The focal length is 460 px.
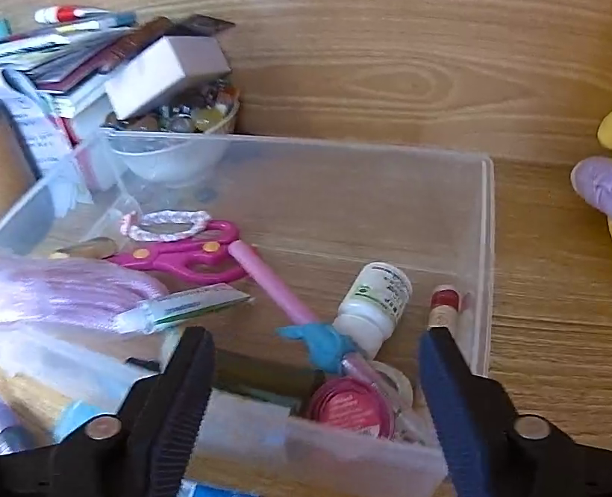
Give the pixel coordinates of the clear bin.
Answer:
(484,253)

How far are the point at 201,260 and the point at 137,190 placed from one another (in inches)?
3.77

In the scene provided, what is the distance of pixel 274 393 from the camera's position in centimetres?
17.4

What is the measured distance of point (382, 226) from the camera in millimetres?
266

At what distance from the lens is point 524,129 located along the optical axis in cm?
31.7

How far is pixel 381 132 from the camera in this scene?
35.8 centimetres

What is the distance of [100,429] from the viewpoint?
0.244 feet

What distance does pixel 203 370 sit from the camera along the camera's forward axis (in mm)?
105

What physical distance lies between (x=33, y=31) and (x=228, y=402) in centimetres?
41.0

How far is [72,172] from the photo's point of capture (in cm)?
27.1

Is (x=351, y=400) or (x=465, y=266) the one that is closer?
(x=351, y=400)

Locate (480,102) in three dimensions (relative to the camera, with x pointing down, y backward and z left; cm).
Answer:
(-10.8, -31.5, -13.0)

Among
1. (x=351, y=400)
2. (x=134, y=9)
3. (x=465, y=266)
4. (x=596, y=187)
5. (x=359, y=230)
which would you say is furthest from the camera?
(x=134, y=9)

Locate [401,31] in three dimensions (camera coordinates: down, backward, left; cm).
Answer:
(-15.4, -29.9, -6.8)

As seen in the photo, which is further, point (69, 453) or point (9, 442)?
point (9, 442)

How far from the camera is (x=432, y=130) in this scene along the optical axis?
343 mm

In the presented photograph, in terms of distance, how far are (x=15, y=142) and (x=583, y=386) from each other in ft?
1.343

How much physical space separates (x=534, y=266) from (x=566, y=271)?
0.070 ft
